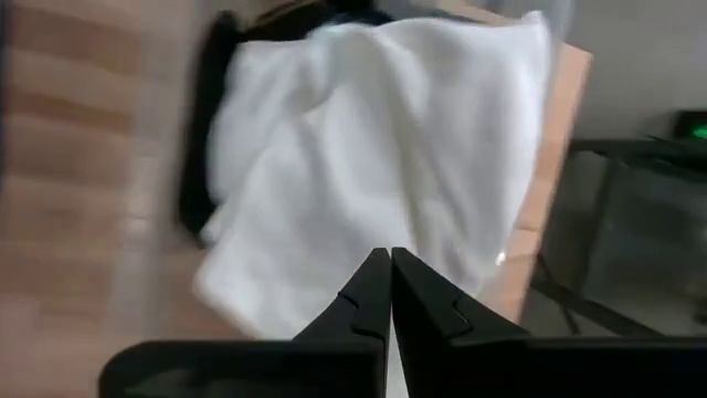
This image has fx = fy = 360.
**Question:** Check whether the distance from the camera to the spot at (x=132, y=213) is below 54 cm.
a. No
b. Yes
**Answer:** b

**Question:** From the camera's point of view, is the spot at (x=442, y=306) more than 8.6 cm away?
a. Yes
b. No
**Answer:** b

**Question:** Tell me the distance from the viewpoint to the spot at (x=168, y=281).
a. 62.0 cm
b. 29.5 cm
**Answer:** b

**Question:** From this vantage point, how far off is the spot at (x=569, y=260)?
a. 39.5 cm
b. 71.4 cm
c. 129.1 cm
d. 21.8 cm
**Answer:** c

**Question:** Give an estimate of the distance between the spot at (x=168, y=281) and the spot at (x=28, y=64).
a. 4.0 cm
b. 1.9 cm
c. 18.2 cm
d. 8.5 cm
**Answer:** c

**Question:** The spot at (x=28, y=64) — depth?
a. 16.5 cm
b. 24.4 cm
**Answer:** b

